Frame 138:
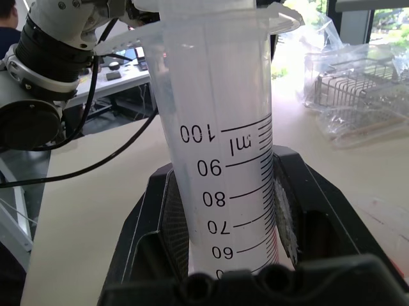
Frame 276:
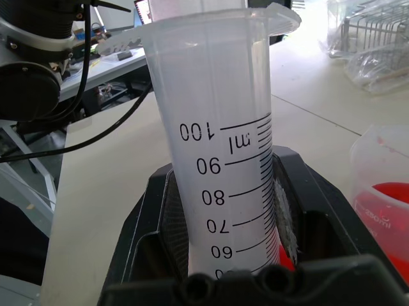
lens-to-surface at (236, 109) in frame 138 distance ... 0.065 m
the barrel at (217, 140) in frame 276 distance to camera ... 0.067 m
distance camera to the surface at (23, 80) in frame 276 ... 0.219 m
